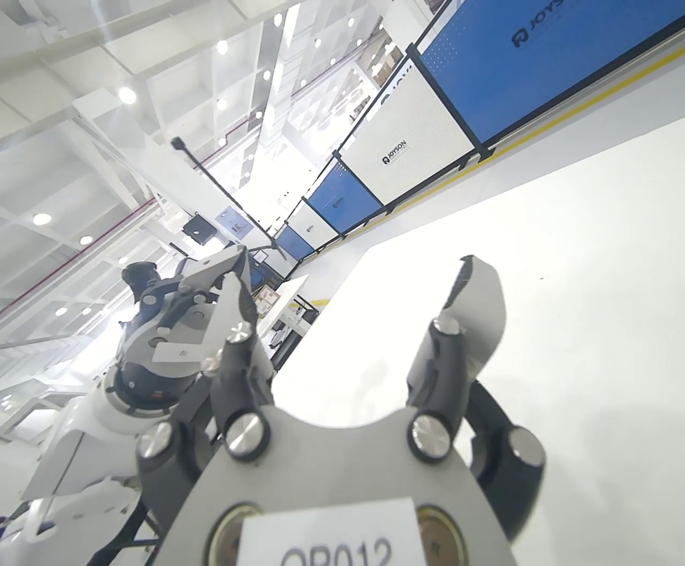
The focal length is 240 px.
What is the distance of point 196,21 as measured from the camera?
308.5 cm

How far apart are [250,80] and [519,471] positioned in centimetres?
584.9

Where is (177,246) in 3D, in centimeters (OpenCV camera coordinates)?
(-353.6, -37.8, 465.9)

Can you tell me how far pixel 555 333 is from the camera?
0.219 m

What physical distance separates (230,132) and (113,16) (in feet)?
8.068

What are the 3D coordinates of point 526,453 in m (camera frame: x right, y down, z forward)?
(0.046, 0.052, 0.065)

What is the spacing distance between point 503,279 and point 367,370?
0.242m

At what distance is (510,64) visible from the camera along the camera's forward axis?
169.4 centimetres

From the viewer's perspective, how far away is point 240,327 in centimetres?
9.0

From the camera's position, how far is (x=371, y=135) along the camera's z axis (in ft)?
8.780

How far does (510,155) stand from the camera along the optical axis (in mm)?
1993

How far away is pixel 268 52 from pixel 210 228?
10.903 ft

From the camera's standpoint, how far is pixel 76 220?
3.701m

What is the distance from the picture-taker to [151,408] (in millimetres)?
202

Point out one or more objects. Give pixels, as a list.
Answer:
- black pole [225, 191]

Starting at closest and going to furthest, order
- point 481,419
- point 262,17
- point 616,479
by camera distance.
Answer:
point 481,419, point 616,479, point 262,17

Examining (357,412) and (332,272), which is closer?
(357,412)

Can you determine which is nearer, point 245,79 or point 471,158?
point 471,158
